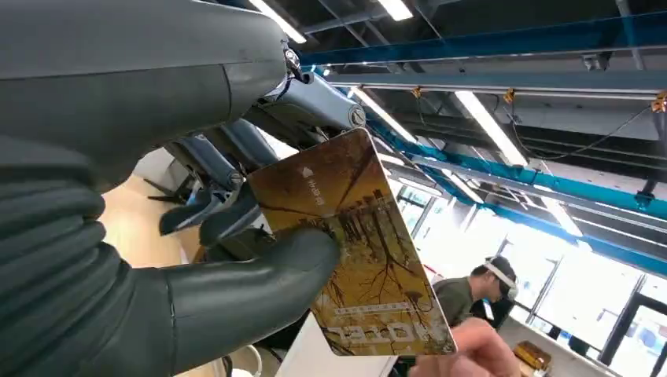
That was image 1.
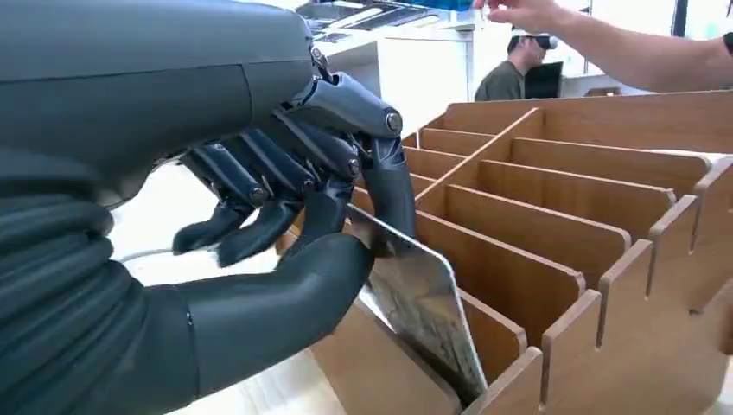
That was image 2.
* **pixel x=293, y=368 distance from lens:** 0.22 metres
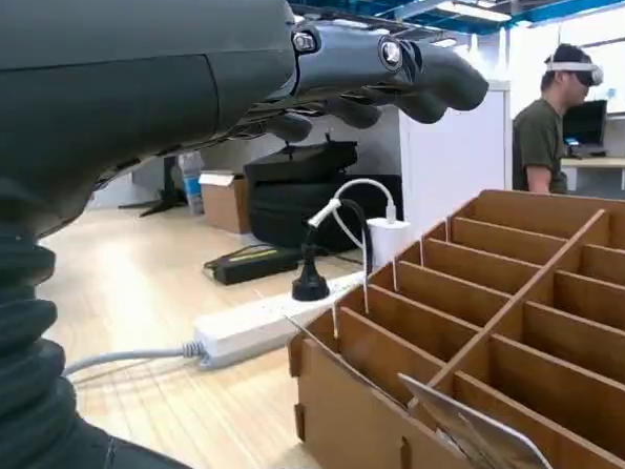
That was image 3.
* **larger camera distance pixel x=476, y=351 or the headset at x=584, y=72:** The headset at x=584, y=72
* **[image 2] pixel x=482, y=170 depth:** 0.21 metres
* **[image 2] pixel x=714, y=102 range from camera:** 0.17 metres
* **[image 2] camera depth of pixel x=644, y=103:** 0.20 metres
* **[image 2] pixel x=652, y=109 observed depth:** 0.19 metres
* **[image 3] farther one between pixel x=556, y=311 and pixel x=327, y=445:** Pixel x=327, y=445
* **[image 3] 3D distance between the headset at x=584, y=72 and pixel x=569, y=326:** 1.81 metres
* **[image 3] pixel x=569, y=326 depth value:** 0.18 metres
